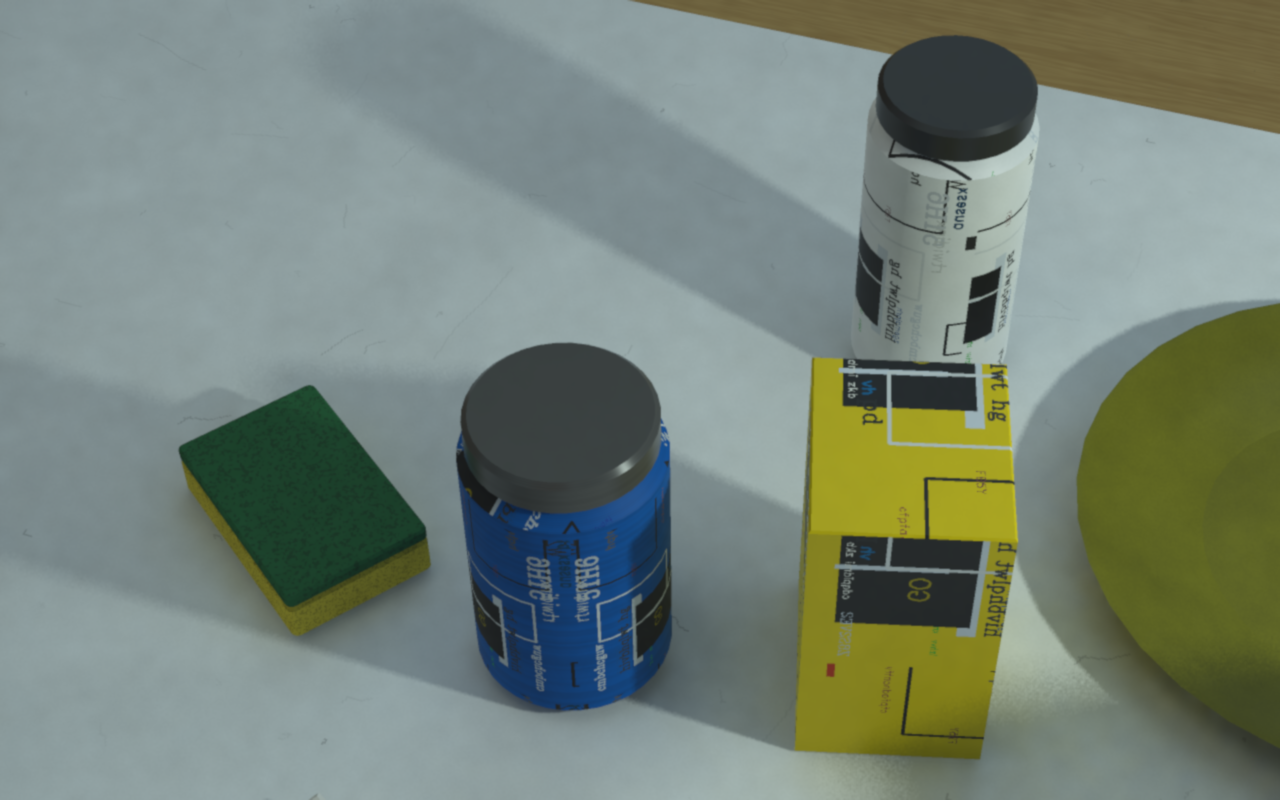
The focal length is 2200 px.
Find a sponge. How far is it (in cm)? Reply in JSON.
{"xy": [305, 509], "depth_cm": 82.8}
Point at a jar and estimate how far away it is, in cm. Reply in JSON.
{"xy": [944, 202], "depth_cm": 81.0}
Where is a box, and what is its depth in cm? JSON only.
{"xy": [903, 556], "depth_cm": 69.5}
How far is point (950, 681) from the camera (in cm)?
74.3
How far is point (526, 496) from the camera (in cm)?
70.6
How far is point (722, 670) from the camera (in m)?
0.81
